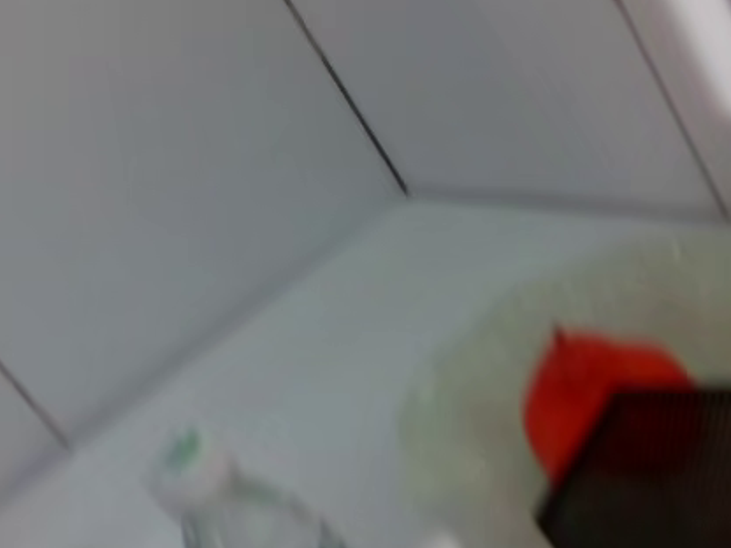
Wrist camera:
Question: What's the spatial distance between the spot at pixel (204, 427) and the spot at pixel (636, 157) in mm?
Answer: The direct distance between the spot at pixel (204, 427) and the spot at pixel (636, 157) works out to 377 millimeters.

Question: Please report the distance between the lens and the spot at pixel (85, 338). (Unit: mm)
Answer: The spot at pixel (85, 338) lies at roughly 945 millimeters from the camera.

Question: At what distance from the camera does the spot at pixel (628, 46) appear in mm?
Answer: The spot at pixel (628, 46) is at a depth of 665 millimeters.

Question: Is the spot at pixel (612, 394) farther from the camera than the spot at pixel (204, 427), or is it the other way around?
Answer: Between the spot at pixel (612, 394) and the spot at pixel (204, 427), the greater distance from the camera belongs to the spot at pixel (204, 427).

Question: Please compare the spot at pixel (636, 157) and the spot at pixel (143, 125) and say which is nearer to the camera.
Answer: In the depth comparison of the spot at pixel (636, 157) and the spot at pixel (143, 125), the closer one is the spot at pixel (636, 157).

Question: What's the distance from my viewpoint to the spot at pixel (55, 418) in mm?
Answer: The distance from the camera to the spot at pixel (55, 418) is 945 millimeters.

